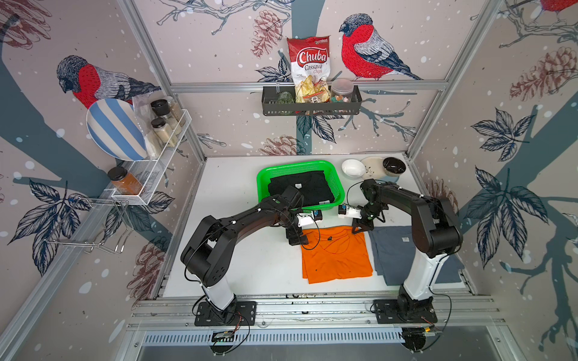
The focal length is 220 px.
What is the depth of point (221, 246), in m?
0.463
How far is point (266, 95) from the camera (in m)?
0.937
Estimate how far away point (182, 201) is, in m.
1.110
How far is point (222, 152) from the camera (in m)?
1.257
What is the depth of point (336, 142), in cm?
125.1
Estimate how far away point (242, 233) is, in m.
0.529
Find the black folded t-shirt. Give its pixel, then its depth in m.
(313, 188), 1.076 m
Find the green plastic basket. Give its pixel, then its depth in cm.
(264, 176), 103.1 cm
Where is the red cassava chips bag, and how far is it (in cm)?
(312, 84), 84.0 cm
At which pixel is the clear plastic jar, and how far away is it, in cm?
(342, 88), 83.9 cm
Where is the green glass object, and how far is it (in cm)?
(285, 96), 91.6 cm
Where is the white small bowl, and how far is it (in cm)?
(353, 168), 113.0 cm
